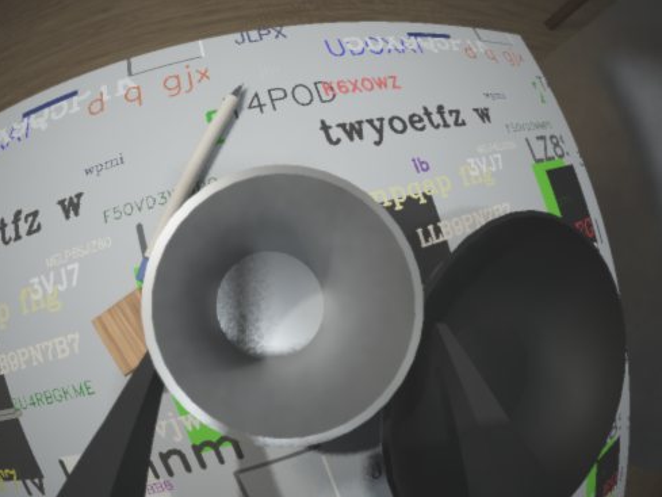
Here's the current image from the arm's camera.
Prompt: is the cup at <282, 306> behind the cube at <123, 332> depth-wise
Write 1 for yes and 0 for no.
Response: 1

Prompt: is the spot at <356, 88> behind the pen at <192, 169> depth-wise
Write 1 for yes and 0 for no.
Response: 1

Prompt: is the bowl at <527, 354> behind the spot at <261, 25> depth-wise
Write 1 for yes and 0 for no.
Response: 0

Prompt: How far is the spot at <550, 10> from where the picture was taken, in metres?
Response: 1.453 m

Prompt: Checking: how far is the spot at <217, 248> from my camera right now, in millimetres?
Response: 132 mm

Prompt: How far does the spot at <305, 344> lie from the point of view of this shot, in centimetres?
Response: 16.8 cm

